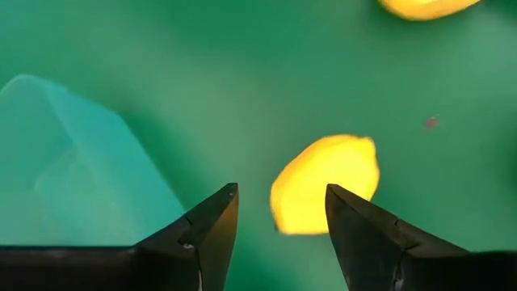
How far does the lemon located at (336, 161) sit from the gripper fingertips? Around 0.036 m.
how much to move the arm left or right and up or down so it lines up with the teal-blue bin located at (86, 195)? Left 0.155 m / down 0.055 m.
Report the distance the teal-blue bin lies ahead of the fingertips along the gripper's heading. Around 0.092 m.
